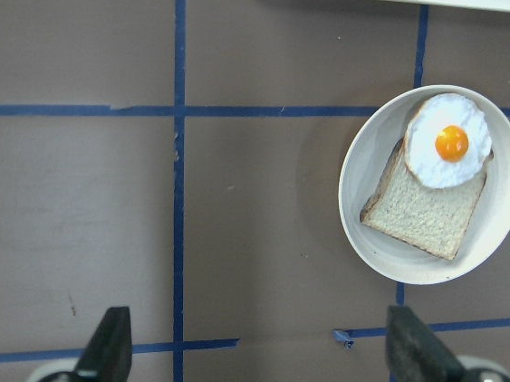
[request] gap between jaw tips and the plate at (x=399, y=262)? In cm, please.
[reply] 31.3 cm away.
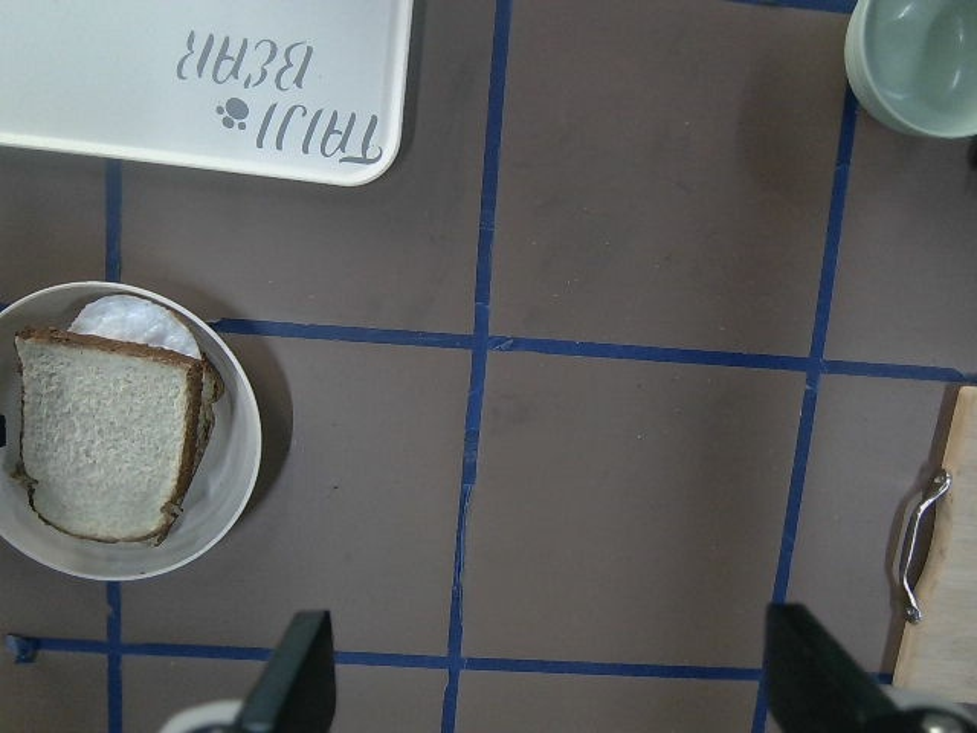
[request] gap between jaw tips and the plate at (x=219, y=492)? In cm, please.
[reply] 39.7 cm away.
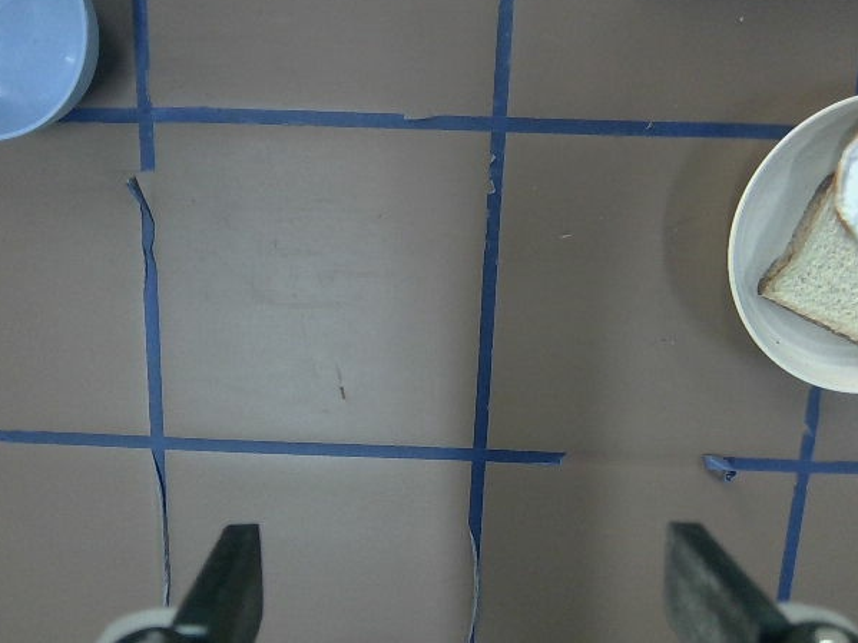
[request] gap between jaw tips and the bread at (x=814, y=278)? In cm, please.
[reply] 39.4 cm away.
